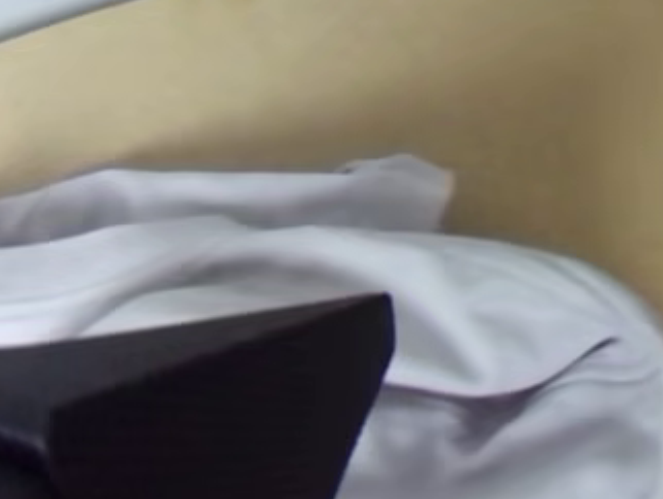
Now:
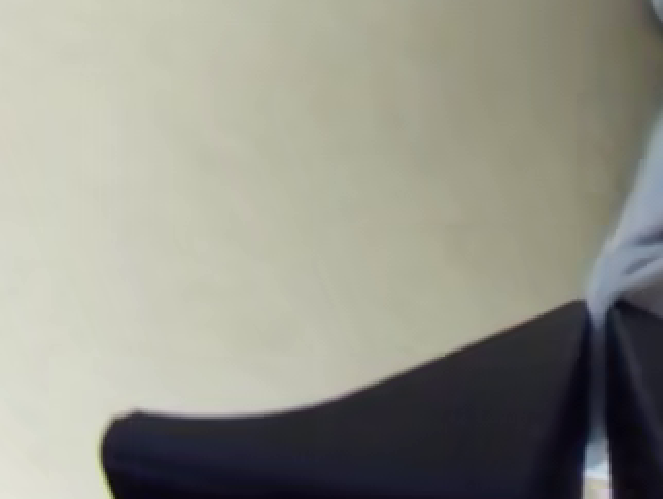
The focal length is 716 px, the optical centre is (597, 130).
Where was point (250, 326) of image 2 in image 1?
out of view
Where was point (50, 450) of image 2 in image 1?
out of view
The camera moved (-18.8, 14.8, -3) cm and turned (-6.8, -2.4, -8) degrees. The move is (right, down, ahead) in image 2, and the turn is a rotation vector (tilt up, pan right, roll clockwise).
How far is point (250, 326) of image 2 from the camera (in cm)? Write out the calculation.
Match in image 1: out of view, so can't triangulate
Depth ≈ 17.2 cm
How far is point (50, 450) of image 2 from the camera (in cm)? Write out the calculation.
Match in image 1: out of view, so can't triangulate
Depth ≈ 13.9 cm
